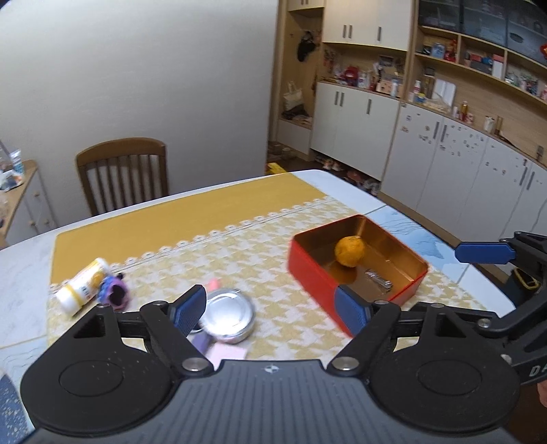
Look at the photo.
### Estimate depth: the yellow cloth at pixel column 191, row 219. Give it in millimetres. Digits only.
540

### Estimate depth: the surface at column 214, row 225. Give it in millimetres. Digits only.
528

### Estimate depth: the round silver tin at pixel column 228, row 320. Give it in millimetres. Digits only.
309

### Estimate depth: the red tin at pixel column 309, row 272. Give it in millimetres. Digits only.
376

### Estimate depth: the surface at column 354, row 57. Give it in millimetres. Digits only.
2255

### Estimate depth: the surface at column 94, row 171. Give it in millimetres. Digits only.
966

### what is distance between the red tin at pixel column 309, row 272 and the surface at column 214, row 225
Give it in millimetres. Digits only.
243

